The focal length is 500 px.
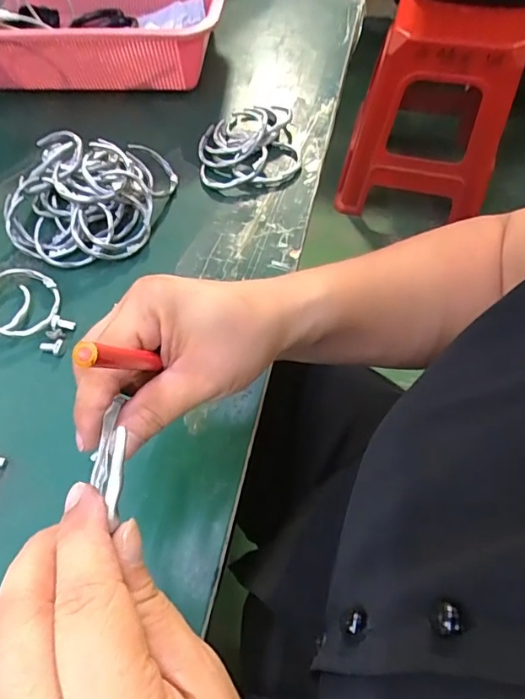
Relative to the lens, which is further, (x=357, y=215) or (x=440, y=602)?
(x=357, y=215)

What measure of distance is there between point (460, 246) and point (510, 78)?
1130mm

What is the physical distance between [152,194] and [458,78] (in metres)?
1.07

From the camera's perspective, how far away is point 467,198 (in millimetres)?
1434

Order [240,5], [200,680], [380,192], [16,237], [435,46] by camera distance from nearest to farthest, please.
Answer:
[200,680] < [16,237] < [240,5] < [435,46] < [380,192]

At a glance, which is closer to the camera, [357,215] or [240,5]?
[240,5]

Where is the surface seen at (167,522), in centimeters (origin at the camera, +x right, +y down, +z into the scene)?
(-5.9, 10.5, 30.8)

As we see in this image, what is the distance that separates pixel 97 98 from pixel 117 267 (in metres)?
0.25

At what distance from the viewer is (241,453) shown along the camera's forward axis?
1.070ft

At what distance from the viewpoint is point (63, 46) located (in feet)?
1.53

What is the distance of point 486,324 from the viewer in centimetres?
24.0

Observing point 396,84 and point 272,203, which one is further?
point 396,84

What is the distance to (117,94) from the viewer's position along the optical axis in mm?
531

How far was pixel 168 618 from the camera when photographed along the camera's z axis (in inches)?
6.37

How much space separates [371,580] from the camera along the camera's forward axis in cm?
19.8

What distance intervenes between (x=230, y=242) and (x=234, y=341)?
0.21 meters

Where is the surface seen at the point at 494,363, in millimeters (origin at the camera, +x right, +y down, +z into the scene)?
(95, 5, 217)

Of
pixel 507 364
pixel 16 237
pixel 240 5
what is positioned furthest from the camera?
pixel 240 5

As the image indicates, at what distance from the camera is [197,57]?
1.584 ft

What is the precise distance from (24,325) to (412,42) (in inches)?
43.80

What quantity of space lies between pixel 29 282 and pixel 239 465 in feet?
0.75

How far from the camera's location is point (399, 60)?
3.752 feet

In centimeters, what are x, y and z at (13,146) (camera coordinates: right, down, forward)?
(-26.0, -21.2, 49.2)
